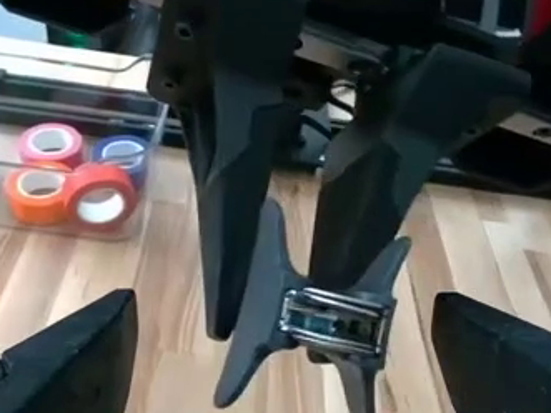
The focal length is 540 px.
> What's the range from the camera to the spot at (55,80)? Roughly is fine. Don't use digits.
Sixty-three centimetres.
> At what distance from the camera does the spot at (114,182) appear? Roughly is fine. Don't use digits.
Forty-six centimetres.
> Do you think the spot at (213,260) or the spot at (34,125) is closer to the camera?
The spot at (213,260).
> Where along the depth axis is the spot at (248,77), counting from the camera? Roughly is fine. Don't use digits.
Twelve centimetres.
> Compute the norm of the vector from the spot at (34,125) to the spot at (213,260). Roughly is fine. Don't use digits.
Fifty-four centimetres.
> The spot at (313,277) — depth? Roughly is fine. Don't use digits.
Fourteen centimetres.
